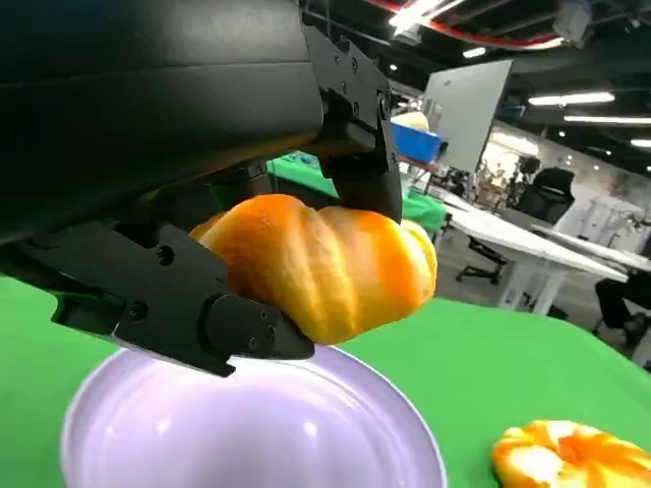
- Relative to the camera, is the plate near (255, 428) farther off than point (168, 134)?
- Yes.
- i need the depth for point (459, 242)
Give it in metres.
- About 4.751 metres.
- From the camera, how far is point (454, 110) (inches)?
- About 56.3 inches.
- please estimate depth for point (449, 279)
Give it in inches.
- About 133.4 inches.
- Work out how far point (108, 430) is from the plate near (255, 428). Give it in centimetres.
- About 7.9 centimetres.
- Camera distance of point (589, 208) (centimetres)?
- About 532.4 centimetres.
